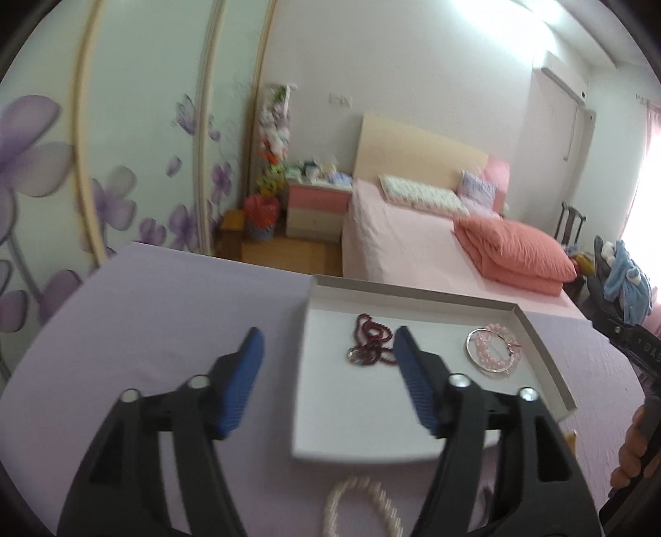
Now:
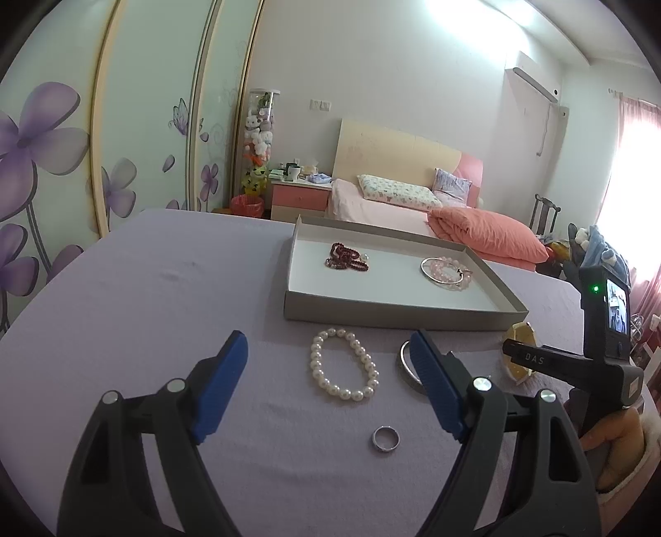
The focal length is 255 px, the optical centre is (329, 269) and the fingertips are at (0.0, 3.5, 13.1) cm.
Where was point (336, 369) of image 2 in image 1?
[353, 530]
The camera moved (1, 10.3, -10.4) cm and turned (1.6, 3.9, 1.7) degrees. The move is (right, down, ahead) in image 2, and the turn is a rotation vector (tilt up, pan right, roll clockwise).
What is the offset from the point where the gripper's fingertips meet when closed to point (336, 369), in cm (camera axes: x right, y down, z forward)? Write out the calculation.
Match in image 1: (353, 530)
Lens distortion: too large to triangulate
Depth ≈ 20.5 cm
Right of the camera ≈ 0.6 cm
Down from the camera ≈ 8.5 cm
From the fingertips = (right, down, depth) - fingertips = (0.6, 8.5, 20.5) - (0.0, 3.5, 13.1) = (0.6, 5.0, 7.4) cm
If I closed now, would that point be between the fingertips? no
